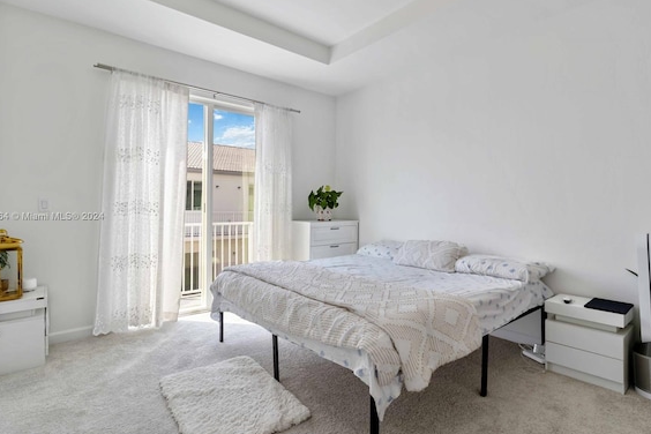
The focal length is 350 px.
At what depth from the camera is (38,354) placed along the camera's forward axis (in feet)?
8.26

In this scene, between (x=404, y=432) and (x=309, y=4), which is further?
(x=309, y=4)

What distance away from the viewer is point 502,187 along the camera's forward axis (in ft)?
10.6

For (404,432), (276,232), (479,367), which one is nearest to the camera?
(404,432)

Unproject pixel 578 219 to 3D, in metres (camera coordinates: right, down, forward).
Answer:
(2.01, 0.02, 2.78)

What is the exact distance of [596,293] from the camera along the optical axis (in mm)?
2692

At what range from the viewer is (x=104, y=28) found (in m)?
3.09

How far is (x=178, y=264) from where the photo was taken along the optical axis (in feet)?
11.4

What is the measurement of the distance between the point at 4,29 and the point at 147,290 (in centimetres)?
237

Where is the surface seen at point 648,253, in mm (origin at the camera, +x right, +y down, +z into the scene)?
(2050, 231, 2221)

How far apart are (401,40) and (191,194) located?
267 cm

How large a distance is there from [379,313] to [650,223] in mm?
2196

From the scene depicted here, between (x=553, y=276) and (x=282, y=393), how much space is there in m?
2.38

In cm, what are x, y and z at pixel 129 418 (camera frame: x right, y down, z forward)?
(-107, 110, 191)

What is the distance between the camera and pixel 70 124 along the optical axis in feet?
9.86

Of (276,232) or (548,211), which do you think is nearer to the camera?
(548,211)

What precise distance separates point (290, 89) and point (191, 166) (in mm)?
1607

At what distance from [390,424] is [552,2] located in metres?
3.18

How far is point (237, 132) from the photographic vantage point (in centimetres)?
421

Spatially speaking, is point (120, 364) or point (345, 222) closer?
point (120, 364)

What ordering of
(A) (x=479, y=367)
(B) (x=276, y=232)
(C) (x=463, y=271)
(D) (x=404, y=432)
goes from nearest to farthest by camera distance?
1. (D) (x=404, y=432)
2. (A) (x=479, y=367)
3. (C) (x=463, y=271)
4. (B) (x=276, y=232)

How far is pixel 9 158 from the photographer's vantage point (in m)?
2.76

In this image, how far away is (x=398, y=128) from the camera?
4.14 m
